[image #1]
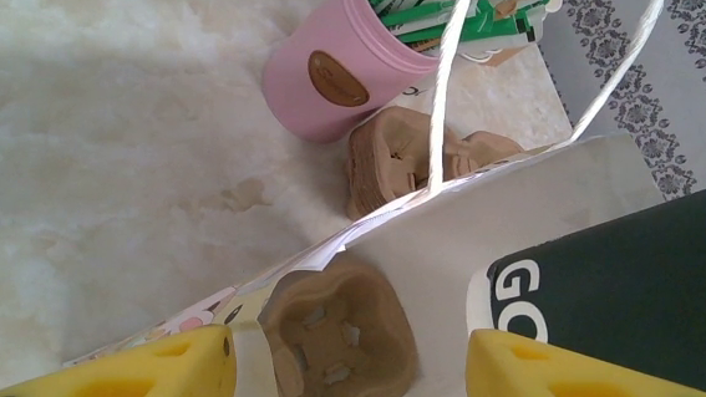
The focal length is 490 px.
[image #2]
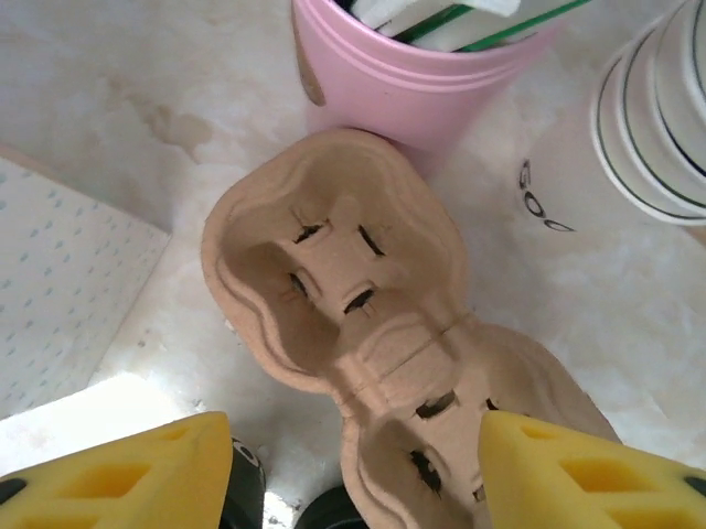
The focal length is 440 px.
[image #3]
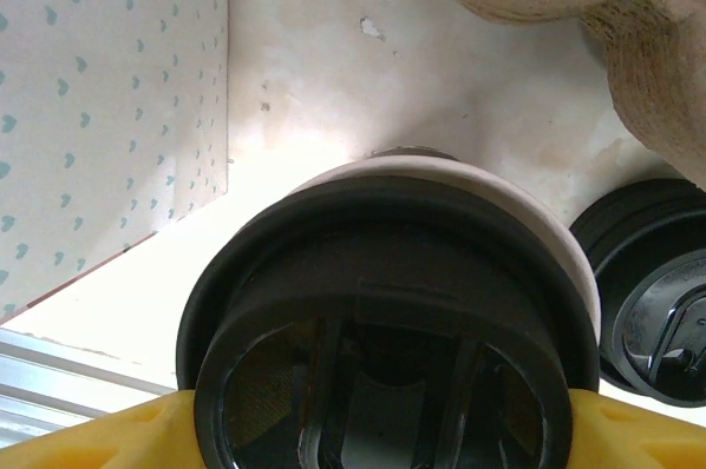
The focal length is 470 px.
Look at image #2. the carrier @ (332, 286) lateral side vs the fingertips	Left.
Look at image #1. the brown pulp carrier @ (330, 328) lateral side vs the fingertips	Left.
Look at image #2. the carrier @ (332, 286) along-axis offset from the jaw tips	0.135 meters.
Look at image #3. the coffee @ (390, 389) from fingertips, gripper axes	0.001 meters right, then 0.014 meters up, then 0.008 meters back.
